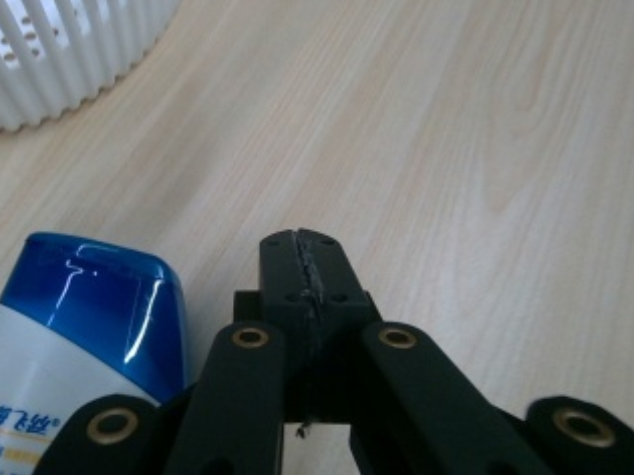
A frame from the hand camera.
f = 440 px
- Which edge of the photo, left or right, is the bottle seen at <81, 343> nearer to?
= left
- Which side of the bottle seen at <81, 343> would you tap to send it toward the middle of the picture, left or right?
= left
